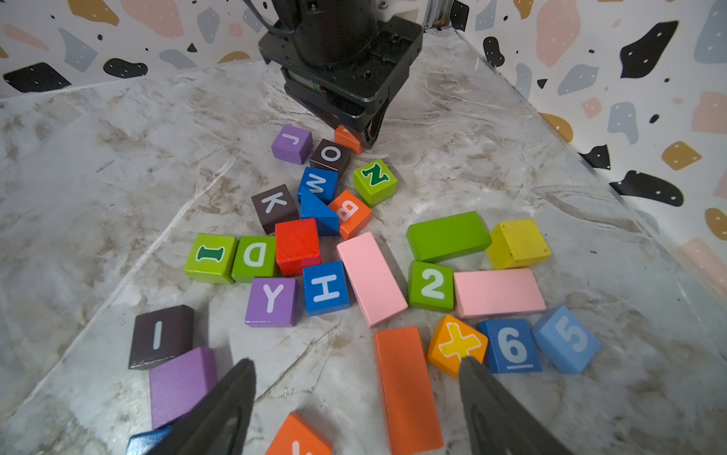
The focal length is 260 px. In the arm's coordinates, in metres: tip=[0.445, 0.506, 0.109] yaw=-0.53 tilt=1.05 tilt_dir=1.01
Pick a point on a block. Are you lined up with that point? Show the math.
Block: pixel (407, 395)
Where the gripper would land if lowered vertically: (352, 386)
Error right in the picture ≈ 0.032 m
Error up in the picture ≈ -0.005 m
Picture right, in the arm's axes = (cos(yaw), sin(yaw)) = (cos(-0.53), sin(-0.53)) = (0.863, -0.506)
Picture up, in the arm's axes = (-sin(yaw), cos(yaw)) = (0.506, 0.863)
Move = error right × picture right + error up × picture up = 0.032 × (0.863, -0.506) + (-0.005) × (0.506, 0.863) = (0.025, -0.021) m
Goal = tip + move = (0.445, 0.506) + (0.025, -0.021) = (0.470, 0.485) m
Distance to move = √(0.025² + (-0.021)²) = 0.033 m
Lined up (within 0.02 m)? 0.033 ≥ 0.02, so no
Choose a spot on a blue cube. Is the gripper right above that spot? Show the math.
Blue cube: pixel (511, 354)
Where the gripper would land if lowered vertically: (352, 386)
Error right in the picture ≈ 0.100 m
Error up in the picture ≈ 0.016 m
Picture right, in the arm's axes = (cos(yaw), sin(yaw)) = (cos(-0.53), sin(-0.53)) = (0.863, -0.506)
Picture up, in the arm's axes = (-sin(yaw), cos(yaw)) = (0.506, 0.863)
Move = error right × picture right + error up × picture up = 0.100 × (0.863, -0.506) + 0.016 × (0.506, 0.863) = (0.094, -0.037) m
Goal = tip + move = (0.445, 0.506) + (0.094, -0.037) = (0.539, 0.469) m
Distance to move = √(0.094² + (-0.037)²) = 0.101 m
Lined up (within 0.02 m)? 0.101 ≥ 0.02, so no
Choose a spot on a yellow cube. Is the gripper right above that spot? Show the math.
Yellow cube: pixel (518, 248)
Where the gripper would land if lowered vertically: (352, 386)
Error right in the picture ≈ 0.116 m
Error up in the picture ≈ 0.079 m
Picture right, in the arm's axes = (cos(yaw), sin(yaw)) = (cos(-0.53), sin(-0.53)) = (0.863, -0.506)
Picture up, in the arm's axes = (-sin(yaw), cos(yaw)) = (0.506, 0.863)
Move = error right × picture right + error up × picture up = 0.116 × (0.863, -0.506) + 0.079 × (0.506, 0.863) = (0.140, 0.009) m
Goal = tip + move = (0.445, 0.506) + (0.140, 0.009) = (0.585, 0.515) m
Distance to move = √(0.140² + 0.009²) = 0.140 m
Lined up (within 0.02 m)? 0.140 ≥ 0.02, so no
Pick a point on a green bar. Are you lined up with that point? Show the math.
Green bar: pixel (455, 236)
Where the gripper would land if lowered vertically: (352, 386)
Error right in the picture ≈ 0.079 m
Error up in the picture ≈ 0.095 m
Picture right, in the arm's axes = (cos(yaw), sin(yaw)) = (cos(-0.53), sin(-0.53)) = (0.863, -0.506)
Picture up, in the arm's axes = (-sin(yaw), cos(yaw)) = (0.506, 0.863)
Move = error right × picture right + error up × picture up = 0.079 × (0.863, -0.506) + 0.095 × (0.506, 0.863) = (0.116, 0.042) m
Goal = tip + move = (0.445, 0.506) + (0.116, 0.042) = (0.561, 0.548) m
Distance to move = √(0.116² + 0.042²) = 0.123 m
Lined up (within 0.02 m)? 0.123 ≥ 0.02, so no
